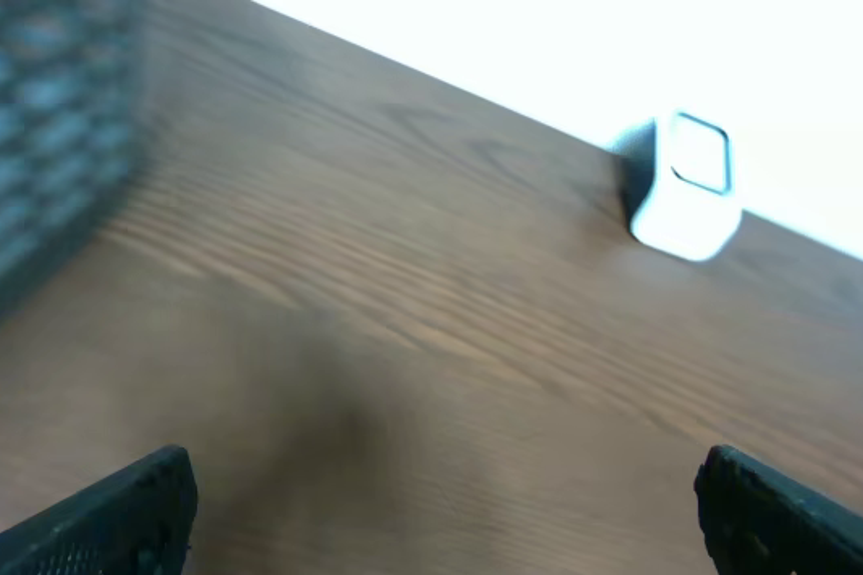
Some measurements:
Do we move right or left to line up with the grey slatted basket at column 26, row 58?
Left
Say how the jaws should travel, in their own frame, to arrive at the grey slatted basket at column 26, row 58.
14.5cm to the left, 6.6cm up, 12.8cm forward
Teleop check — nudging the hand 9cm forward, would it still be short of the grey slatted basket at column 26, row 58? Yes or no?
Yes
